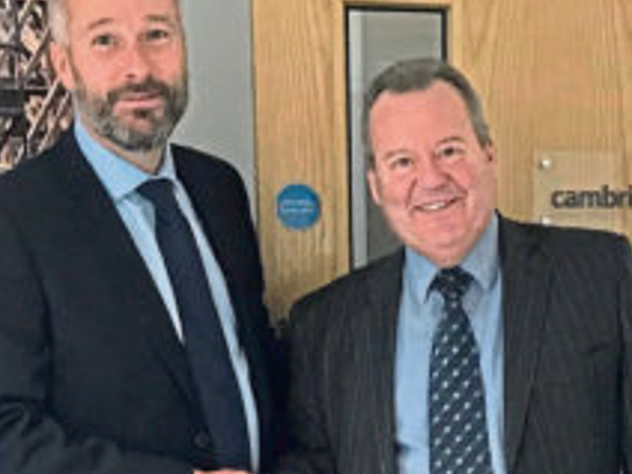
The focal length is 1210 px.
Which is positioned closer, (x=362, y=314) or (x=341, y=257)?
(x=362, y=314)

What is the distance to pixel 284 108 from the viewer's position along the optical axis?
223 cm

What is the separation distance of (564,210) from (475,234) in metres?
0.56

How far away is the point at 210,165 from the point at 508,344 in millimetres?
607

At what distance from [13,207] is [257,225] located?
23.5 inches

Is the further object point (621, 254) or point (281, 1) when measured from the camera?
point (281, 1)

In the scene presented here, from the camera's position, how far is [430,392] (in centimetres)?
172

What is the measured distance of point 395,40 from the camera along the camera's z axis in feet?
7.46

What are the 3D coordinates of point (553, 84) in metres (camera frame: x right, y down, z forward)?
(0.44, -0.29, 2.23)

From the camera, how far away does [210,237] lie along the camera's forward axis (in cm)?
194

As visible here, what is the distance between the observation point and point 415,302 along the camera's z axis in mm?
1775

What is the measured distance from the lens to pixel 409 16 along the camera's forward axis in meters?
2.27

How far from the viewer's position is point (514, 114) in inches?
88.2

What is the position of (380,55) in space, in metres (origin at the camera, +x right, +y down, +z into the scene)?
(0.12, -0.34, 2.29)

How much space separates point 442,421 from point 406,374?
3.7 inches

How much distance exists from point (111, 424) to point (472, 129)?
65 cm

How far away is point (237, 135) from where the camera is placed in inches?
103

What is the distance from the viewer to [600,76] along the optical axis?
223 cm

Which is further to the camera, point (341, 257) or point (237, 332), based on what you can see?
point (341, 257)

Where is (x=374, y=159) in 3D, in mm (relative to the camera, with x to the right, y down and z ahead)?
(85, -111, 1750)

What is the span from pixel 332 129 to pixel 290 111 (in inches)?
3.2
